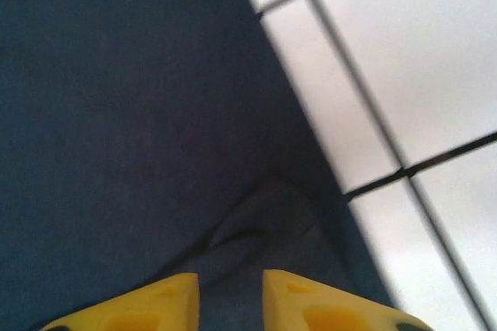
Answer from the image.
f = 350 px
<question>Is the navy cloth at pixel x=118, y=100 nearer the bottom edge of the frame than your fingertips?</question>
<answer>no</answer>
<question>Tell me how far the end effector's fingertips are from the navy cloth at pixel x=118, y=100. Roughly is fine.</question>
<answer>131 millimeters</answer>
